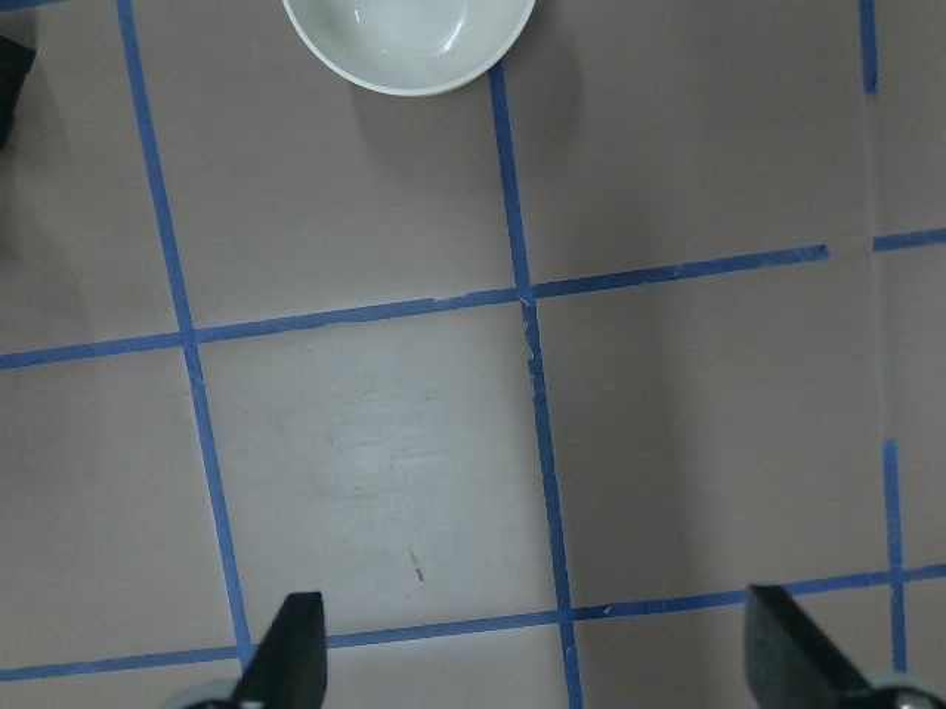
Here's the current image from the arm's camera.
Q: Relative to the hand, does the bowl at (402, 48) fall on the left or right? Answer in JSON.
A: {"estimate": "left"}
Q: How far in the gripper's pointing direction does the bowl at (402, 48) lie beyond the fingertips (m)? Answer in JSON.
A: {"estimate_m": 0.313}
